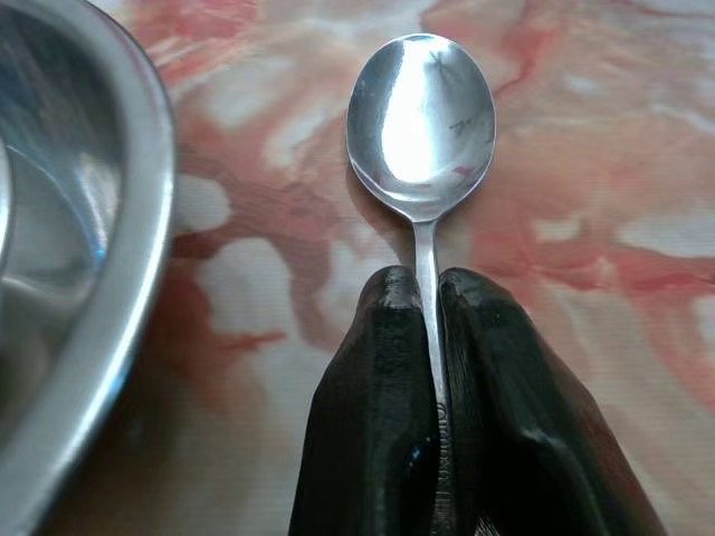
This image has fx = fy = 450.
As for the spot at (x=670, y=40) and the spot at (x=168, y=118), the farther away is the spot at (x=670, y=40).
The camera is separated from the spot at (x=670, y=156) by 13.3 centimetres.
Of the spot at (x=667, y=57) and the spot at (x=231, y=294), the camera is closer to the spot at (x=231, y=294).
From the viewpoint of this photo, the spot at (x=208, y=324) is 10.2 centimetres away.
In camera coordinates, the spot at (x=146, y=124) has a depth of 7.3 centimetres.
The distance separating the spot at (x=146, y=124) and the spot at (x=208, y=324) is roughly 4.7 centimetres.
